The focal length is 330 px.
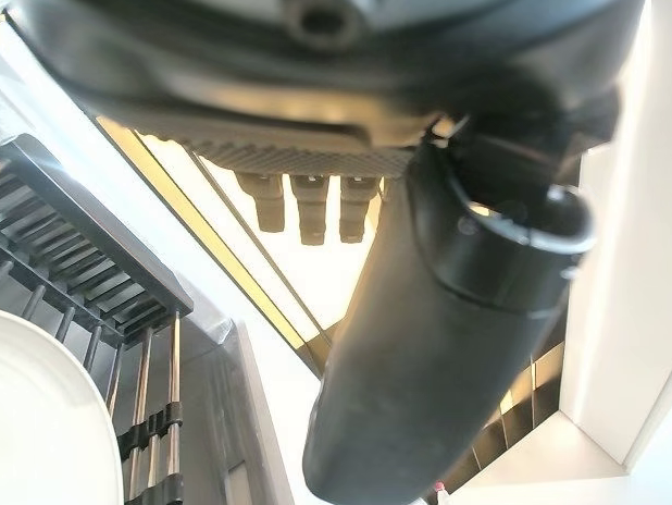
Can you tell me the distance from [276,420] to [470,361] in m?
0.33

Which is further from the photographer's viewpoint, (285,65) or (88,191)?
(88,191)

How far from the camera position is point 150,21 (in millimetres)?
43

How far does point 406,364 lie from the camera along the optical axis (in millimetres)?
65

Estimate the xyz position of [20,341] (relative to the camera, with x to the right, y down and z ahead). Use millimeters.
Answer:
(-198, 56, 216)

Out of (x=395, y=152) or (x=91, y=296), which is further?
(x=91, y=296)

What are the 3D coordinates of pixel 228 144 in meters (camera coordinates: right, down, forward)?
(-0.021, -0.021, 0.067)

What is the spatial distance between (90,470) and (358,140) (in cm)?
27.9

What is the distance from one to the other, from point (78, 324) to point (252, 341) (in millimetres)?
180

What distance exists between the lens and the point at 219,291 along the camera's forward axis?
439 millimetres

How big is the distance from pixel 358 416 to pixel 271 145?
6.3cm

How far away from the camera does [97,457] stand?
225 millimetres

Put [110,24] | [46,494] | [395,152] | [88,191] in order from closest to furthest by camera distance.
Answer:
[110,24] → [395,152] → [46,494] → [88,191]

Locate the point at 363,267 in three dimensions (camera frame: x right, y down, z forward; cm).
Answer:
(0.5, 0.3, 6.6)

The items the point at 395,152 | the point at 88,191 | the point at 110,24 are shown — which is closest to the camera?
the point at 110,24

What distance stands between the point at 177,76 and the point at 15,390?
26.8cm

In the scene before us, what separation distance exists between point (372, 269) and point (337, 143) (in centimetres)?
2.5

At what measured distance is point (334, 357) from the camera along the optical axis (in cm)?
7.9

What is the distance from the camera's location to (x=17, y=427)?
20.8 cm

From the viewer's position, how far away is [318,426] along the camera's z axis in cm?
9.1

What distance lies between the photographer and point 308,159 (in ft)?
0.24

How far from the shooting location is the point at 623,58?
4.7 cm

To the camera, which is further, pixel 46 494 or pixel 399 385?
pixel 46 494
